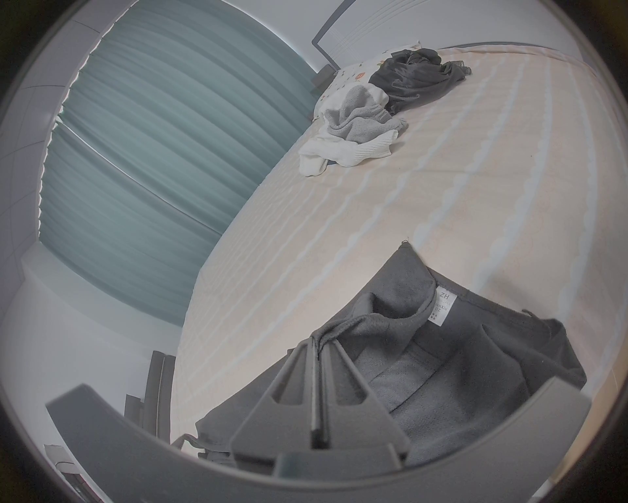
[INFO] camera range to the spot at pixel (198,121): 40 inches
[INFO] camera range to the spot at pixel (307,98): 49 inches
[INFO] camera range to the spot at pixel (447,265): 5 inches
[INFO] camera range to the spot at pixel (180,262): 62 inches
